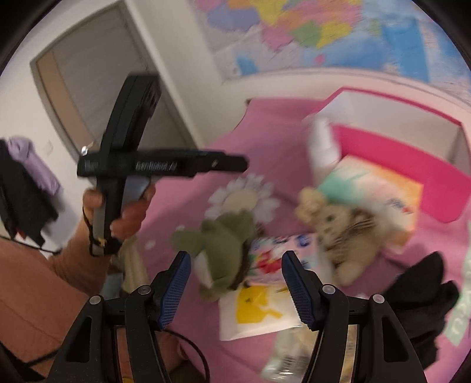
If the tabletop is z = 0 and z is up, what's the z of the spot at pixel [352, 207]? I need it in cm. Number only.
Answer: 4.8
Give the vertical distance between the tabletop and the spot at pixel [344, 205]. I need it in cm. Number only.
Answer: 4.6
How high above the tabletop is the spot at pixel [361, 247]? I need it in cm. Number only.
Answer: 3.2
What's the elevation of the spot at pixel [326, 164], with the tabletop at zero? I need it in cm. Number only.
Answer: 5.9
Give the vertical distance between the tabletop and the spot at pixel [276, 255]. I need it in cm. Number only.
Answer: 3.6
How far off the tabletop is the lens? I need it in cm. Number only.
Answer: 20.2
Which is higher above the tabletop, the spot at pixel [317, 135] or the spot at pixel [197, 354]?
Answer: spot at pixel [317, 135]
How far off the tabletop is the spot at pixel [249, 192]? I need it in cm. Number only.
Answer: 0.0
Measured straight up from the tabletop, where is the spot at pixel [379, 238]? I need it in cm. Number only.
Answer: 4.5
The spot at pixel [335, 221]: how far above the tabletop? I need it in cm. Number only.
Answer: 4.3
